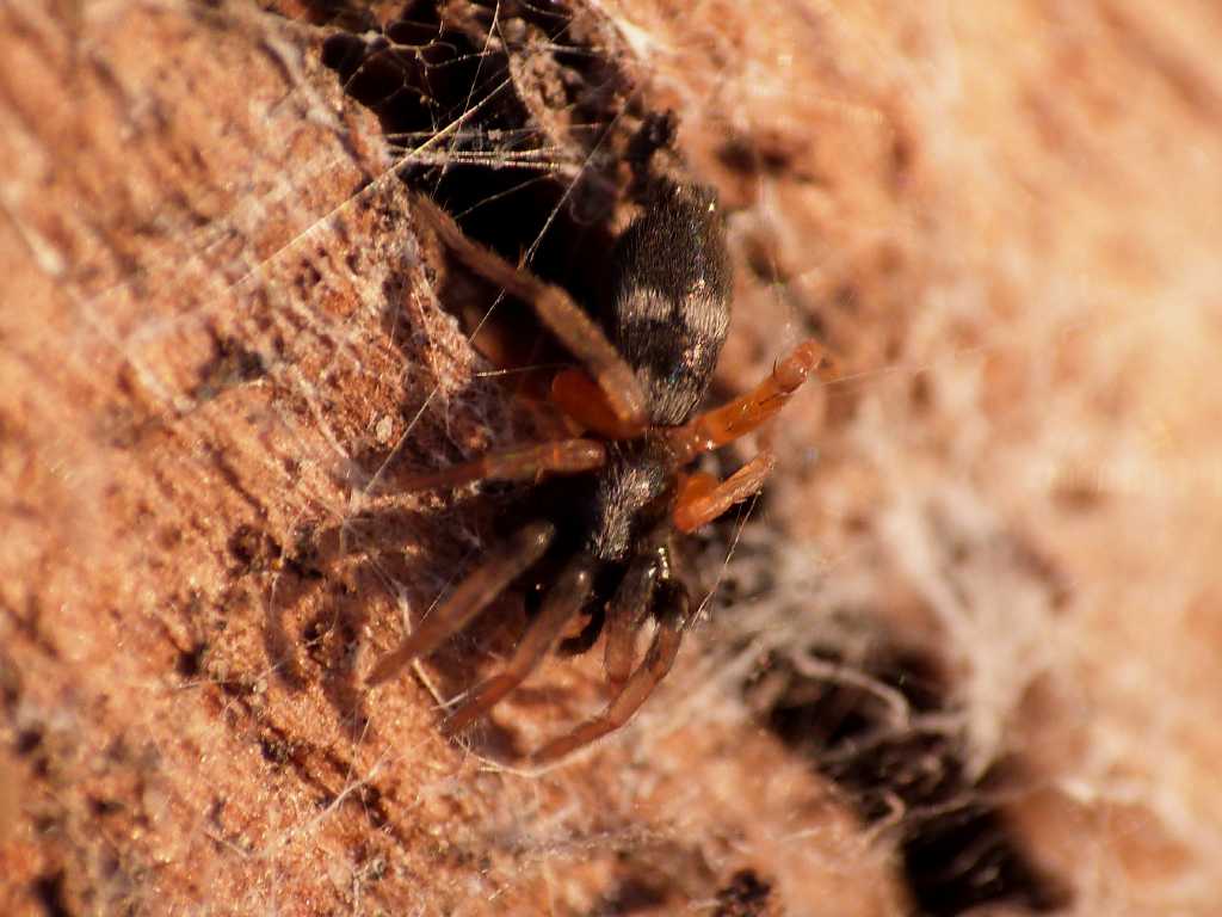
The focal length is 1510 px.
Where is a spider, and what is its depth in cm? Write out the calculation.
Pixel: (616, 456)
Endpoints: (532, 759), (695, 188)
Size in pixels = sqrt((695 - 532)**2 + (759 - 188)**2) = 594 px
True size ~ 1.1 cm
Depth = focal length * true size / size in pixels = 1510 * 1.1 / 594 = 2.8 cm
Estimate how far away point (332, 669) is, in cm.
2.5
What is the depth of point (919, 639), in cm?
2.9
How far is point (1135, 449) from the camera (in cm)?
3.0
